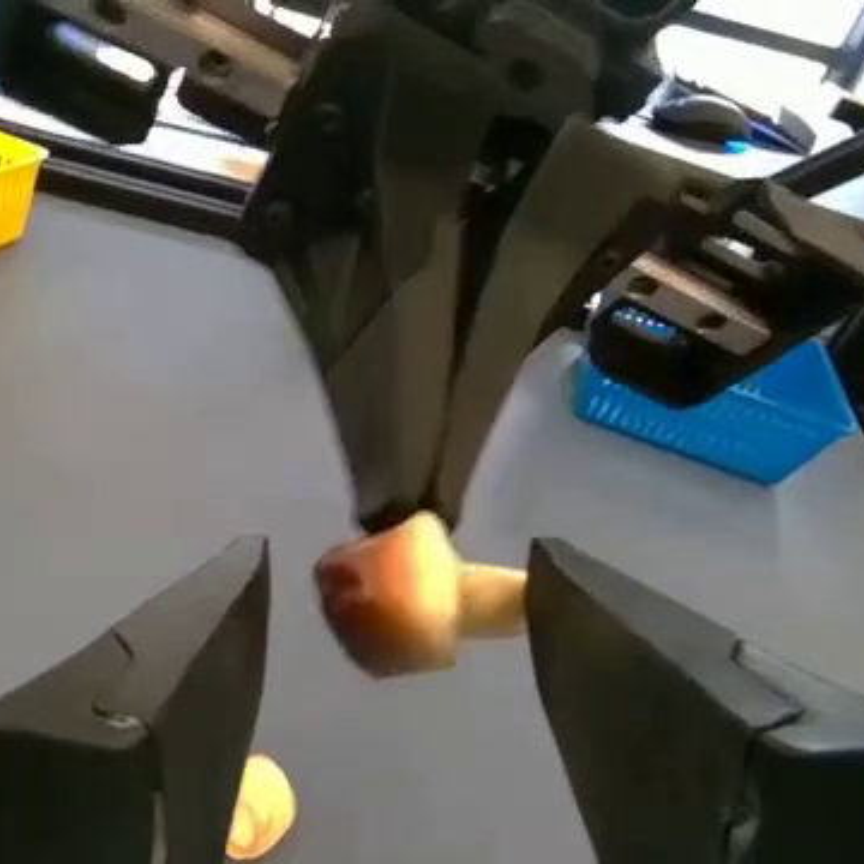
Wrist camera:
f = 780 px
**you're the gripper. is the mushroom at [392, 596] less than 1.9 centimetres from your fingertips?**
Yep.

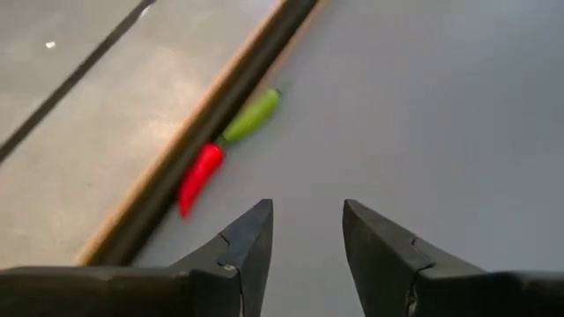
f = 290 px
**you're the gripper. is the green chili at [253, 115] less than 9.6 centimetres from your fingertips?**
Nope.

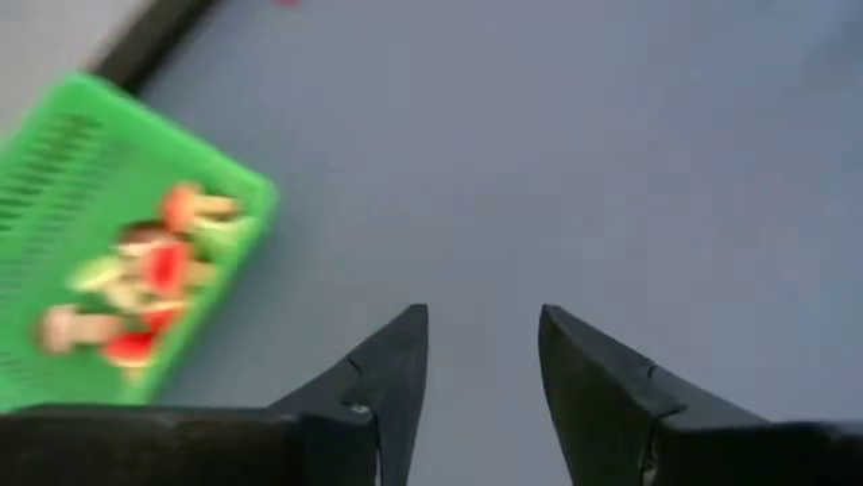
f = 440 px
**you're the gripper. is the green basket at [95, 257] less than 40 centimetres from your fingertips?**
Yep.

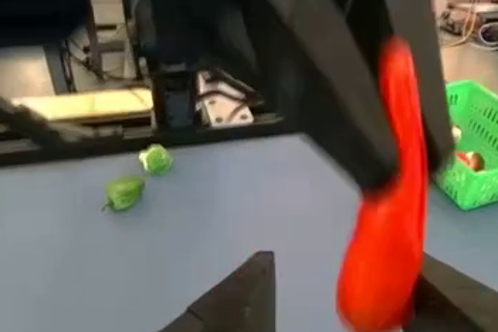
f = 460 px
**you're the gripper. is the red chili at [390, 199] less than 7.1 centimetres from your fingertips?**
Yep.

